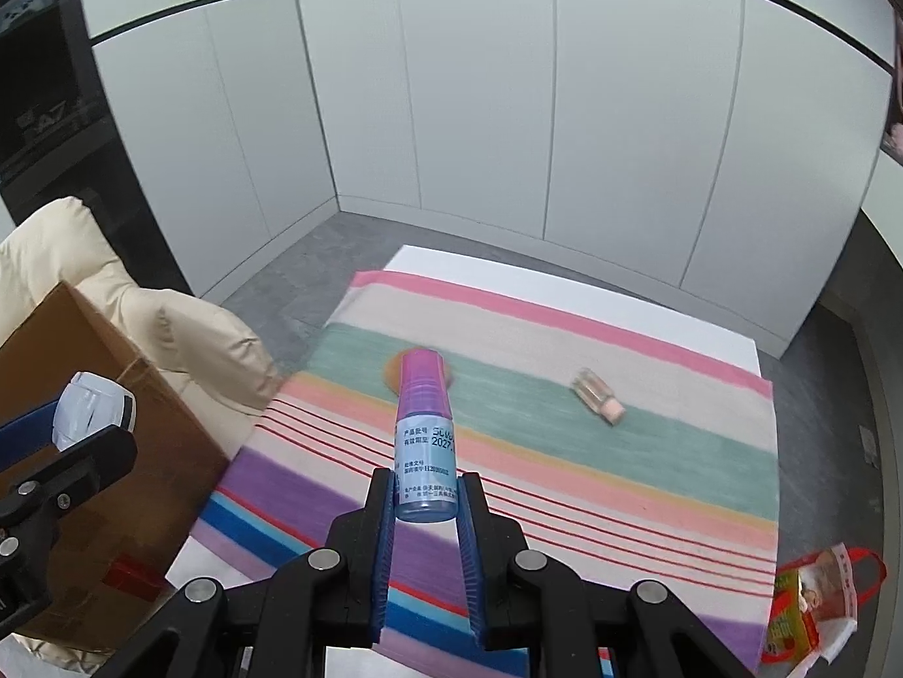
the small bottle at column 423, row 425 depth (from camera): 11.9 cm
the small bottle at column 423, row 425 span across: 1.8 cm
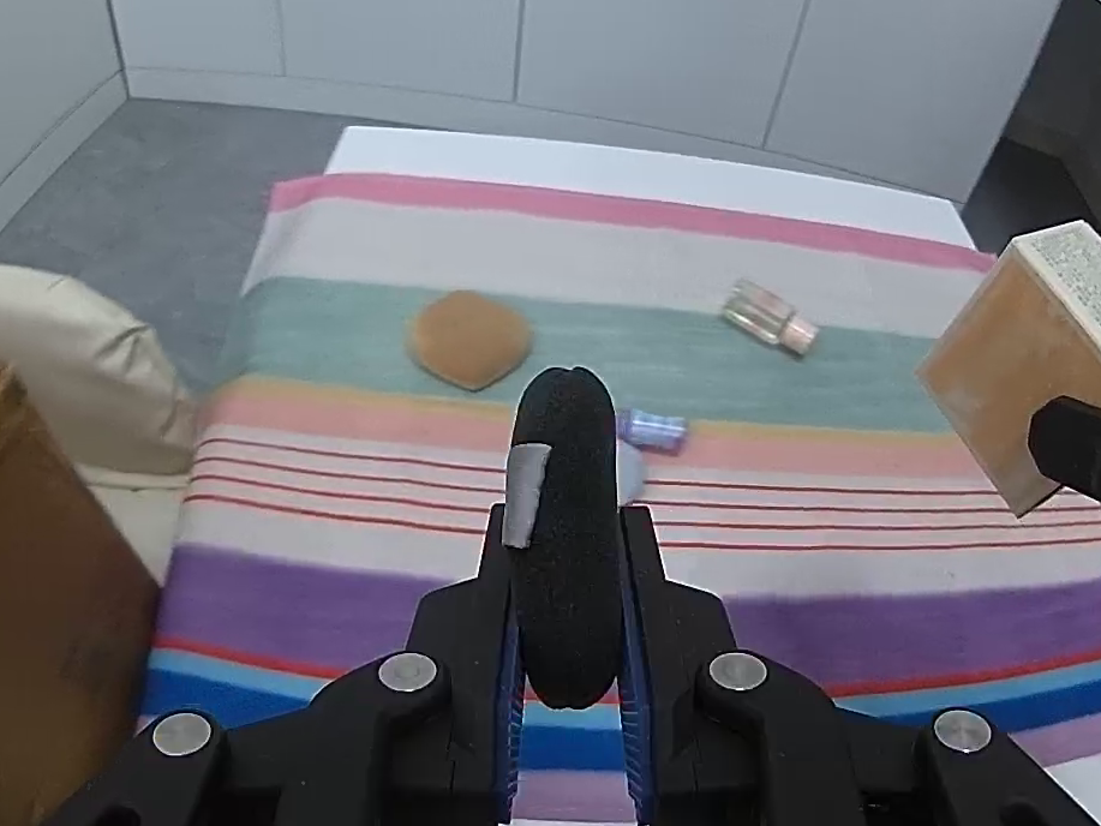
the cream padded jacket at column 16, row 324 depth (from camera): 32.9 cm
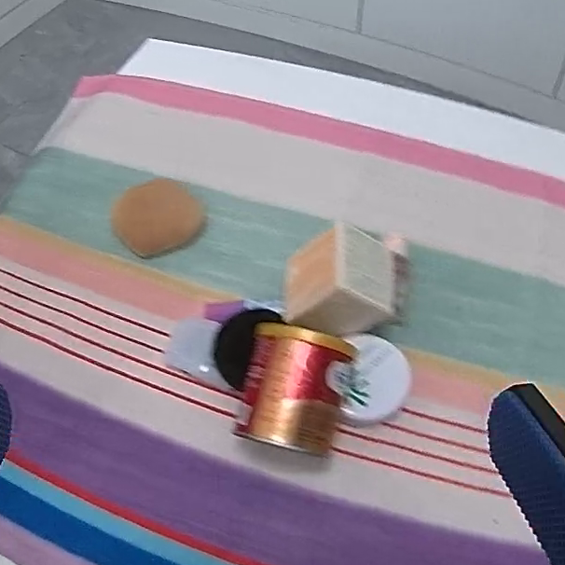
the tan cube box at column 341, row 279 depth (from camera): 31.4 cm
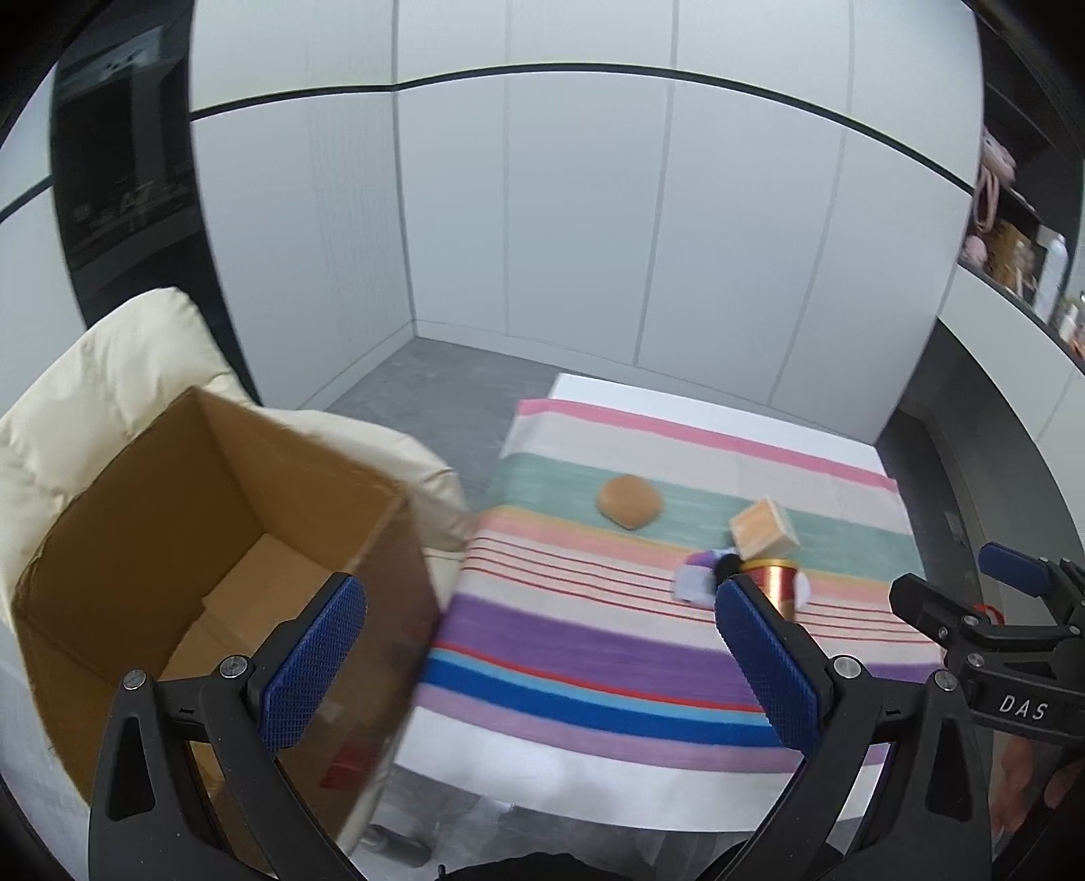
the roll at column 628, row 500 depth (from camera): 42.7 cm
